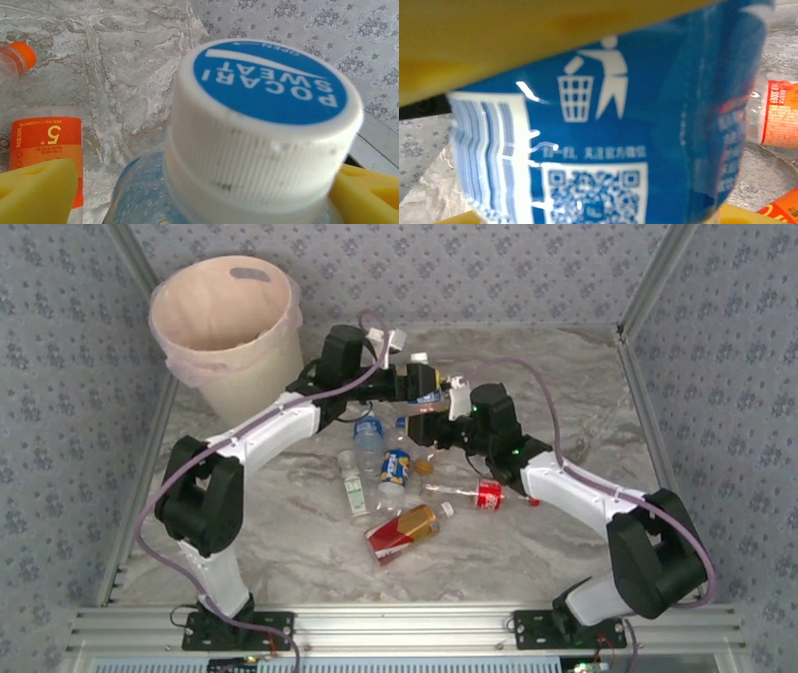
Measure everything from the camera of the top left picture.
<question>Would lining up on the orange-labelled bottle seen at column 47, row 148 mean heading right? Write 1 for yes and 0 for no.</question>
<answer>0</answer>
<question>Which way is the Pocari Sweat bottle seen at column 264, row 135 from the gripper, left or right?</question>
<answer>right</answer>
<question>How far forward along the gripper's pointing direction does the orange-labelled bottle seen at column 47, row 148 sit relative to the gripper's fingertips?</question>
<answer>94 millimeters</answer>
